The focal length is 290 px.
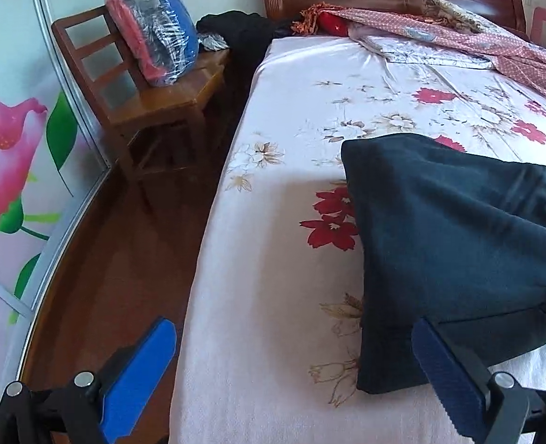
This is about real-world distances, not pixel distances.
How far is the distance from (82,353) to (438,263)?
103.6 cm

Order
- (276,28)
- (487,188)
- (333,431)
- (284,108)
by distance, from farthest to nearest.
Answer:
1. (276,28)
2. (284,108)
3. (487,188)
4. (333,431)

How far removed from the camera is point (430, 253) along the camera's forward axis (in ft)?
0.571

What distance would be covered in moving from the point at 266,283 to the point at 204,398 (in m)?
0.115

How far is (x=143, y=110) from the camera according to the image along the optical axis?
0.807 metres

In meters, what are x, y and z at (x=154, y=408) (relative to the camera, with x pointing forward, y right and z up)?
(0.623, -0.336, -0.500)

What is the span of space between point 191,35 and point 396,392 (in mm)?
1216

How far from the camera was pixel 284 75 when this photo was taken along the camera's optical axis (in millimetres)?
674

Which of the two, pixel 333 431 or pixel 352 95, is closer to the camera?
pixel 333 431

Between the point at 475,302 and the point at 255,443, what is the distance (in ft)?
0.588

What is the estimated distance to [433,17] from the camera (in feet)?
3.396

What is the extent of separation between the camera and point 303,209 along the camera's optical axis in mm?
314

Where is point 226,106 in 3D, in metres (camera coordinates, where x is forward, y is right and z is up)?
(1.101, -0.191, 0.471)

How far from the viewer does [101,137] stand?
1.162 metres

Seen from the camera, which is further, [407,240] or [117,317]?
[117,317]

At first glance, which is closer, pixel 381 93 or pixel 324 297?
pixel 324 297

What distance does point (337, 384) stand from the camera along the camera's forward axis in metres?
0.183

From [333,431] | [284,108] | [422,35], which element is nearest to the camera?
[333,431]

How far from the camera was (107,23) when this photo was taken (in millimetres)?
763

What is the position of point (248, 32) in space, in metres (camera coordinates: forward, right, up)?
(1.144, -0.129, 0.888)

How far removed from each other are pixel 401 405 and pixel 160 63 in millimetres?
1165

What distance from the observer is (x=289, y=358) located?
0.204m

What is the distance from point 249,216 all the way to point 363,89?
42.8 centimetres
